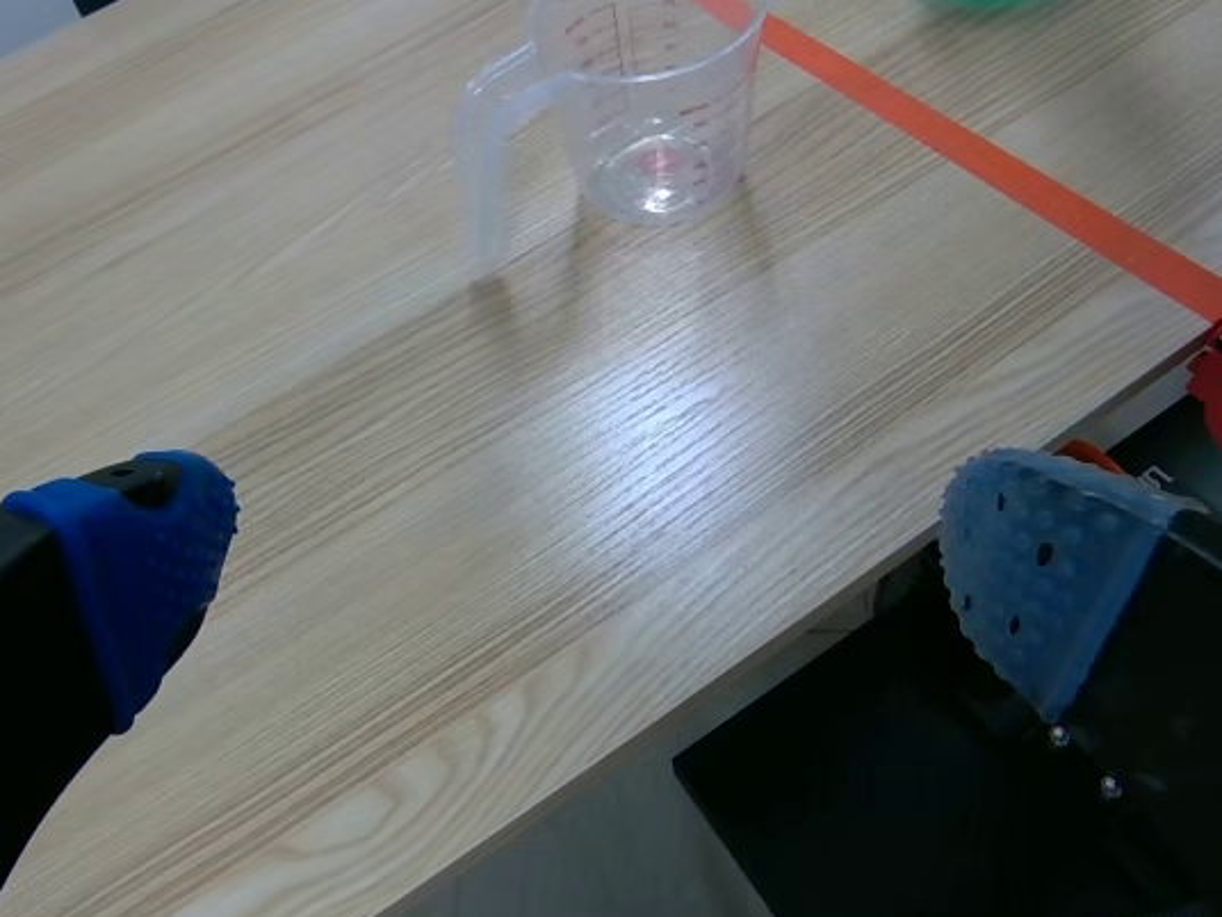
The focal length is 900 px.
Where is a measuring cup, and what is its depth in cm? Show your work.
Position in the image: (644, 78)
Opposite edges: (457, 134), (756, 53)
Size in pixels = √((756 − 457)² + (134 − 53)²) = 310 px
Physical size ≈ 11.6 cm
Depth = focal length × physical size / size in pixels = 900 × 11.6 / 310 = 33.7 cm
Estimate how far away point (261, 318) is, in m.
0.408
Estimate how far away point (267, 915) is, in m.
0.270
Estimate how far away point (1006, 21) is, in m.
0.424
